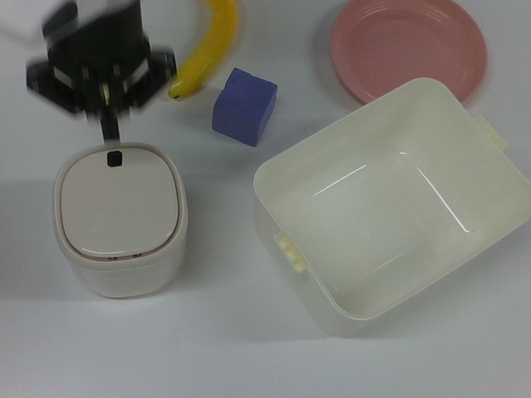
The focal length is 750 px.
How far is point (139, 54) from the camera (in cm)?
61.7
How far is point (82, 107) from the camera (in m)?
0.662
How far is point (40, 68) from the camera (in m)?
0.628
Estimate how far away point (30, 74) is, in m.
0.634
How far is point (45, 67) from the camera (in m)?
0.624
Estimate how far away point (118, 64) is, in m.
0.619
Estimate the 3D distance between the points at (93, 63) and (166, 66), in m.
0.077
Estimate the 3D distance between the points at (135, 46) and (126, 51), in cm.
1.3
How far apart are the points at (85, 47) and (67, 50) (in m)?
0.017
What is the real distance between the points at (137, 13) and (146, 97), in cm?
9.8
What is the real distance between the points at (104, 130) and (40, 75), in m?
0.084
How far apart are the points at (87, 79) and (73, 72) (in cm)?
1.4
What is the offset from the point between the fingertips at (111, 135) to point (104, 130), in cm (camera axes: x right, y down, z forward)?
-0.3, -0.4, -2.5
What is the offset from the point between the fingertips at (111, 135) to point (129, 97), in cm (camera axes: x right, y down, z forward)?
2.2, -3.2, -4.3
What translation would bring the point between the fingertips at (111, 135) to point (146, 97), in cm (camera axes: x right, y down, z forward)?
3.7, -3.1, -5.3
